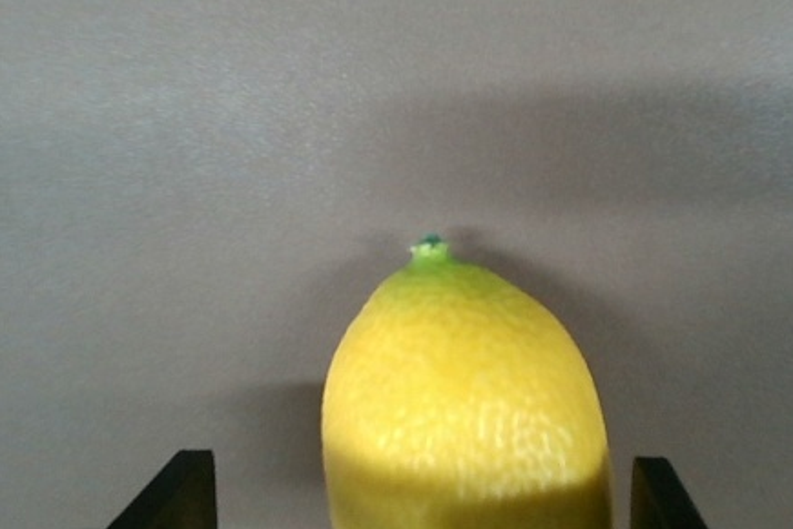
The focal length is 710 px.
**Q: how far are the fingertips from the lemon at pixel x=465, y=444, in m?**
0.043 m

